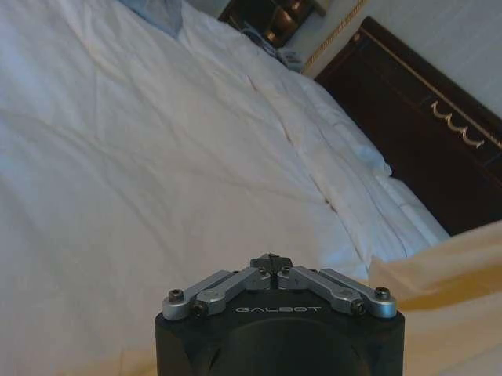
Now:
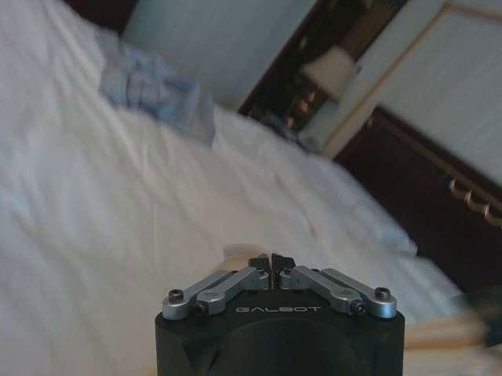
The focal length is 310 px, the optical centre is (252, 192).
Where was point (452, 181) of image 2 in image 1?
[434, 103]
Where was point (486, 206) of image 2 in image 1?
[464, 129]
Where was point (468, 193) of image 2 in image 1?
[448, 116]
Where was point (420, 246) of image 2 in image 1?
[395, 171]
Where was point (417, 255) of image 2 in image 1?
[392, 177]
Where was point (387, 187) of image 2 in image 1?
[367, 109]
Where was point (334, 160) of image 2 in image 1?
[315, 80]
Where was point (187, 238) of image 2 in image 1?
[143, 118]
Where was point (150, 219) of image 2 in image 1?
[93, 88]
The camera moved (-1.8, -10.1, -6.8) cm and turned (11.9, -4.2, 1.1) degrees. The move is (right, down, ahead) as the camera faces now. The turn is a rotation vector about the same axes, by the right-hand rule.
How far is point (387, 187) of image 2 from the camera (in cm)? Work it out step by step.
Same point in image 1: (367, 109)
Lens distortion: small
Without the rotation = (367, 109) rotated by (-11.9, 4.2, -1.1) degrees = (388, 171)
Disparity in y = 171 - 187 = -16 px
Pixels from centre = 171 - 192 = -21 px
Depth = (focal length * move down - pixels from centre * move ahead) / disparity = (310 * (-10.1) - (-21) * (-6.8)) / (-16) = (-3131 - 142.8) / (-16) = -3273.8 / (-16) = 204.6 cm
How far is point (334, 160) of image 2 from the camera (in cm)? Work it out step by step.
Same point in image 1: (315, 80)
Lens distortion: small
Without the rotation = (315, 80) rotated by (-11.9, 4.2, -1.1) degrees = (334, 146)
Disparity in y = 146 - 160 = -14 px
Pixels from centre = 146 - 192 = -46 px
Depth = (focal length * move down - pixels from centre * move ahead) / disparity = (310 * (-10.1) - (-46) * (-6.8)) / (-14) = (-3131 - 312.8) / (-14) = -3443.8 / (-14) = 246.0 cm
